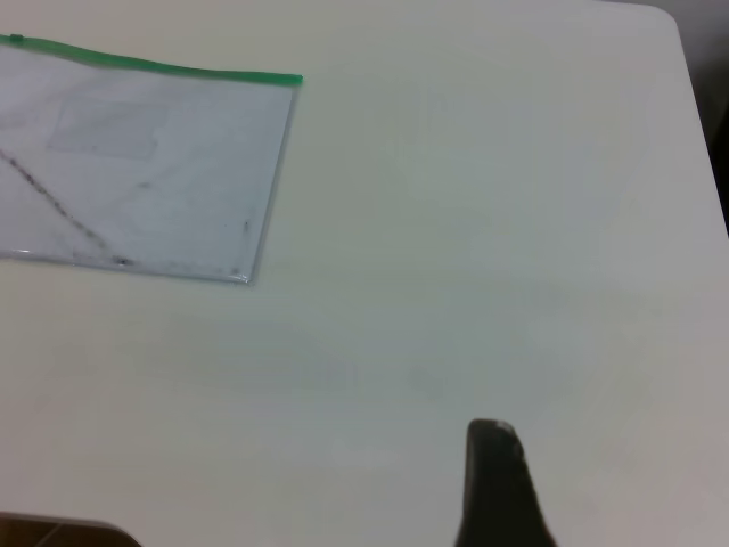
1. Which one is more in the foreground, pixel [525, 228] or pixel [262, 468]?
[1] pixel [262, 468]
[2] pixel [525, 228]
[1]
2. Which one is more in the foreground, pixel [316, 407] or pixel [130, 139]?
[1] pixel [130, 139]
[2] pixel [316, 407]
[2]
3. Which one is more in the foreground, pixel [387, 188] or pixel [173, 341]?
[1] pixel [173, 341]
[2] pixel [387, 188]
[1]
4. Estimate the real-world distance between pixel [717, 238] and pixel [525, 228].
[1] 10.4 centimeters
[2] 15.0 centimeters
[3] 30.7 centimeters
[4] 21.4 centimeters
[2]
